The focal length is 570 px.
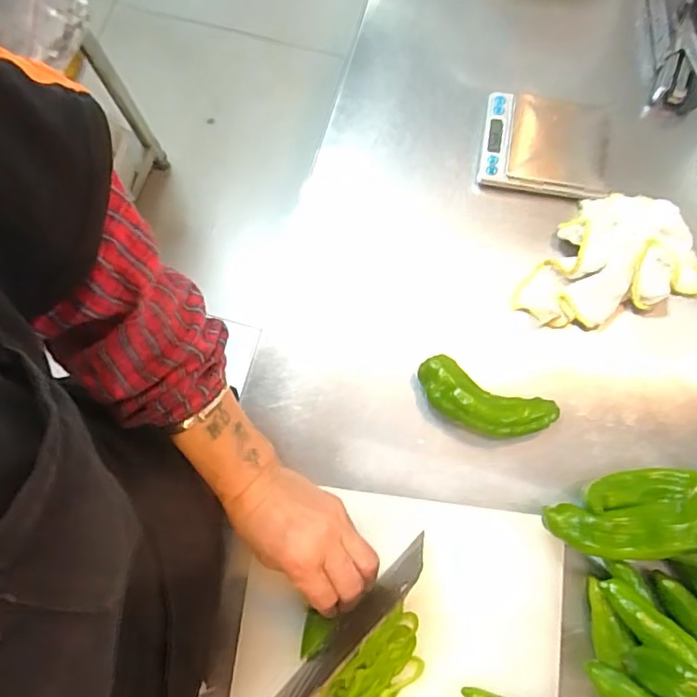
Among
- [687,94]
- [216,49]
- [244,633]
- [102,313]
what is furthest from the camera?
[216,49]

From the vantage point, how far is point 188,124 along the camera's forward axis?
1564 mm

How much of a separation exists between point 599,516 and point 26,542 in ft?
1.399

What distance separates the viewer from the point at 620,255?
0.528 meters

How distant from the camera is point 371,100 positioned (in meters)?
0.598

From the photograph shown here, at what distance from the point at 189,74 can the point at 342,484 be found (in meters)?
1.425

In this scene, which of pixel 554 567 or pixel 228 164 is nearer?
pixel 554 567

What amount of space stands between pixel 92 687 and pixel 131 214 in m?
0.233

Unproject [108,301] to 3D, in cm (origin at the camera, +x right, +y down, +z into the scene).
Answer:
(-13.4, -2.6, 31.8)

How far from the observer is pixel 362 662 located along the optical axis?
45.2cm

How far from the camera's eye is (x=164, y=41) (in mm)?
1552

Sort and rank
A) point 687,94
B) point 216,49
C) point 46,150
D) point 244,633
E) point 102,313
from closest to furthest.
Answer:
point 46,150 < point 102,313 < point 244,633 < point 687,94 < point 216,49

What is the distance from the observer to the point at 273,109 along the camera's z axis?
4.994 ft

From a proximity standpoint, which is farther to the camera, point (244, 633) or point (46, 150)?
point (244, 633)

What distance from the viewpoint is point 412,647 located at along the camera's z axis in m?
0.457

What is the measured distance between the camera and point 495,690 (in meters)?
0.461

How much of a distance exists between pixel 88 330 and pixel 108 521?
0.454 feet

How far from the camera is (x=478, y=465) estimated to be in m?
0.519

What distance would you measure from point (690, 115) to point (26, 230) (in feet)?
2.088

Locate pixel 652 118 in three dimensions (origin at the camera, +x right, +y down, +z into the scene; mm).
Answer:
(323, -245, 604)

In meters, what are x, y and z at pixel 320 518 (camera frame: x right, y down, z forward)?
(-0.021, 0.126, 0.420)

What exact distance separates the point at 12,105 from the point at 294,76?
1.427 metres

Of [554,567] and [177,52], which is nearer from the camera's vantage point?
[554,567]
